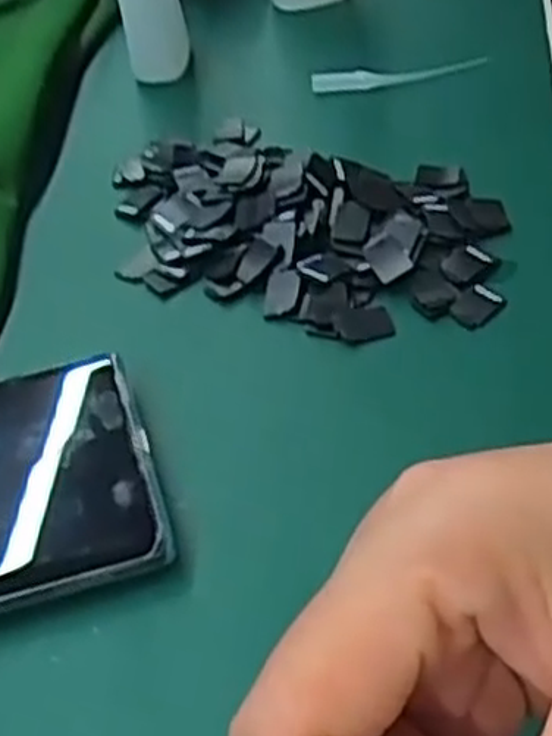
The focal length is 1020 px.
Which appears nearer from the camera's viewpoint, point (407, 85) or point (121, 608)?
point (121, 608)

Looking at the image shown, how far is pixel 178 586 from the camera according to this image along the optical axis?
0.244 m

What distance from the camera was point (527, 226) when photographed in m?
0.327

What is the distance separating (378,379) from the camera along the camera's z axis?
28.7 centimetres

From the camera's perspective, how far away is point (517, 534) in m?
0.130

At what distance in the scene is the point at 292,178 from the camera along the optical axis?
33.1 centimetres

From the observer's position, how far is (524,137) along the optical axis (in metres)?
0.375

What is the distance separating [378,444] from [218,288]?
0.246 feet

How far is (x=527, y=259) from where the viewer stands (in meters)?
0.314

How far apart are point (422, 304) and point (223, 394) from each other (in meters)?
0.063

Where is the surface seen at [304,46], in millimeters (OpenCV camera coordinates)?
(12, -122, 423)

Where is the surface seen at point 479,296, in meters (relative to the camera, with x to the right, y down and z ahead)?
(0.059, -0.021, 0.301)

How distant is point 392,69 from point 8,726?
0.899 ft

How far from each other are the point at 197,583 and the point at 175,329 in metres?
0.091

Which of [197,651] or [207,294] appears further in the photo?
[207,294]

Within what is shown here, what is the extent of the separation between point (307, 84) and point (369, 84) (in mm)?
23

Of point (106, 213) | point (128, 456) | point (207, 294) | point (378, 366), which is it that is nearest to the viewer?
point (128, 456)

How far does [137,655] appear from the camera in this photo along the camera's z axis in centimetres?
23.0

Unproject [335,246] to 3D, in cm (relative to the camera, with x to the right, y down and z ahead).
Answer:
(1.9, -3.6, 32.1)

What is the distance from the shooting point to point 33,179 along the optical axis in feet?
1.189

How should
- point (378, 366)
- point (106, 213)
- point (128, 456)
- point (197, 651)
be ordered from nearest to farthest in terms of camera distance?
point (197, 651), point (128, 456), point (378, 366), point (106, 213)

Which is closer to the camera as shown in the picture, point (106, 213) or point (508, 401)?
point (508, 401)

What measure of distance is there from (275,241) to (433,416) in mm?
77
